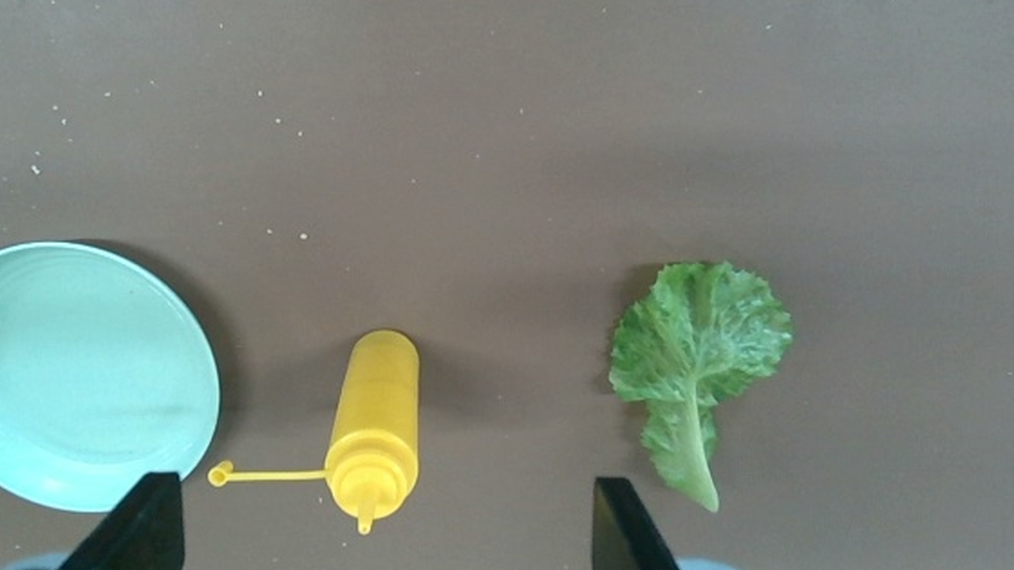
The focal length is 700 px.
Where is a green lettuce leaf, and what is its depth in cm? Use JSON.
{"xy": [698, 353], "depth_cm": 46.0}
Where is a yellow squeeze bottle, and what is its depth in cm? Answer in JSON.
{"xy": [373, 415], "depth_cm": 36.9}
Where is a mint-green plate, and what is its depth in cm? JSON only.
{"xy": [65, 373], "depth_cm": 48.5}
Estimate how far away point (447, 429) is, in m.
0.501
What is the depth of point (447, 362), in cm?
48.7
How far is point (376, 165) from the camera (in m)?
0.450
